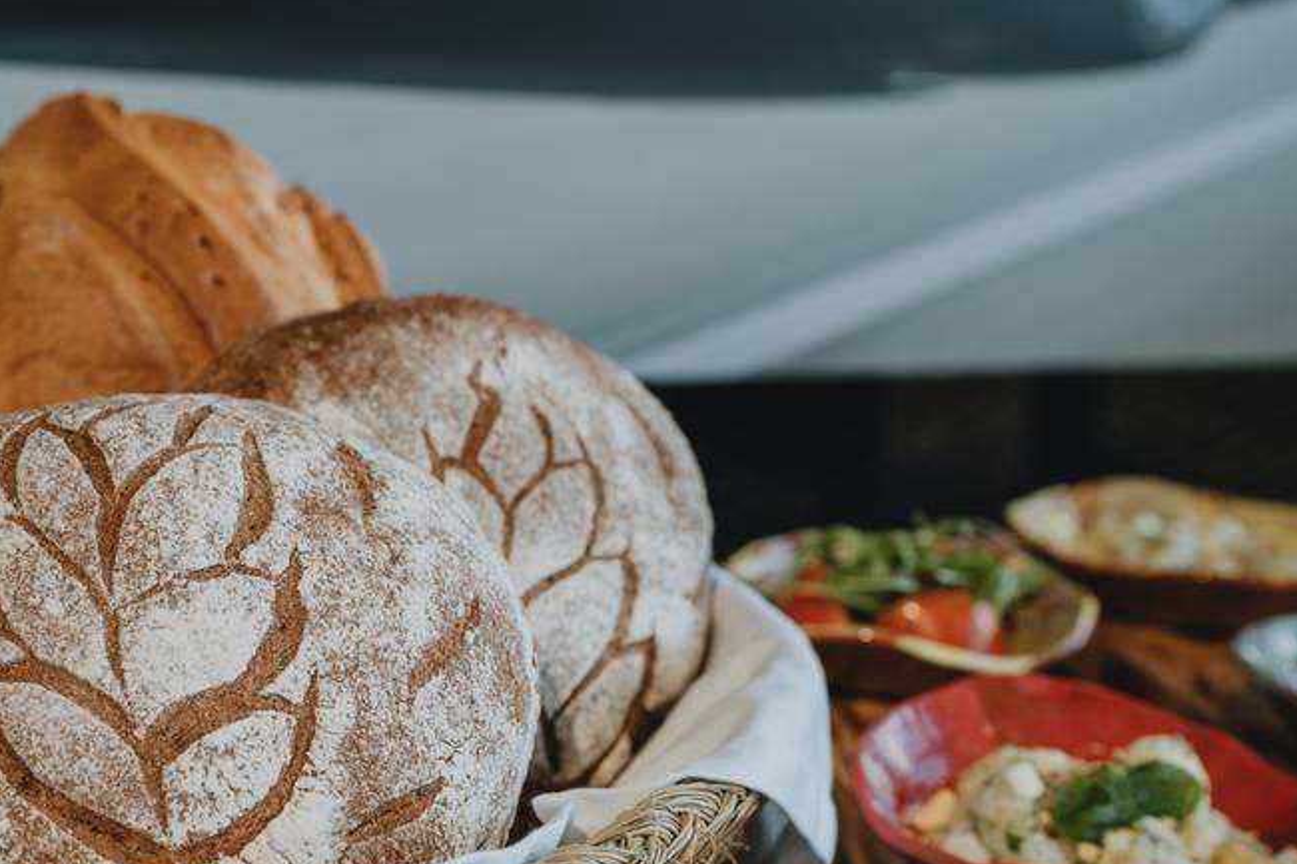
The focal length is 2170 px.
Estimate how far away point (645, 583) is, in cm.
78.6
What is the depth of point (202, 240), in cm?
87.8
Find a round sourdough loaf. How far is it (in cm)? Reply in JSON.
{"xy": [138, 659], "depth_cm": 64.6}
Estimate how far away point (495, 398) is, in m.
0.782
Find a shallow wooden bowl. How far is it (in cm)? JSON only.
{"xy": [914, 653], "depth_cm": 95.5}
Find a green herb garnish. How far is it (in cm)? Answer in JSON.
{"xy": [918, 563], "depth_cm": 103.2}
